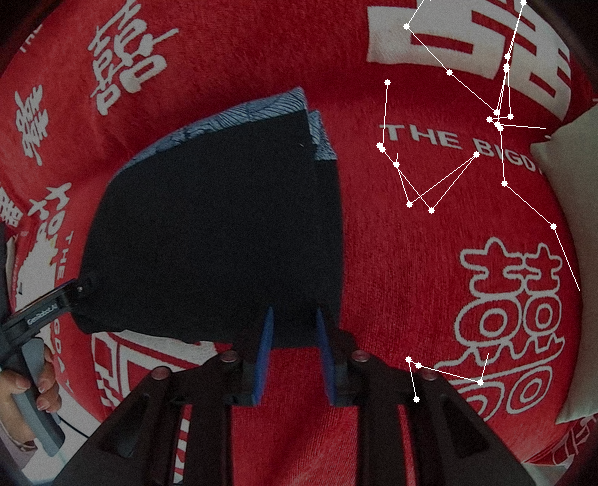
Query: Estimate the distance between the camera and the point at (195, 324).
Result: 13.6 centimeters.
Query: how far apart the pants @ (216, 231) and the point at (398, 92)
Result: 24.1 centimeters.
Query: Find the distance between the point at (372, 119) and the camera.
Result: 21.1 centimeters.
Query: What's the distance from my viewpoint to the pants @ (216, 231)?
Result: 14.8 centimeters.
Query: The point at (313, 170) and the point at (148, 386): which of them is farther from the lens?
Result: The point at (313, 170).
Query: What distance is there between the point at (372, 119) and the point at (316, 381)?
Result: 25.8 centimeters.
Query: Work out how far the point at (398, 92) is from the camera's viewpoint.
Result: 19.1 centimeters.
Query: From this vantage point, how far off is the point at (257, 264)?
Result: 13.8 centimeters.
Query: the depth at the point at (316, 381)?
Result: 15.2 centimeters.
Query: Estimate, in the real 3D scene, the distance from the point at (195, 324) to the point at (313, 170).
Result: 12.8 centimeters.
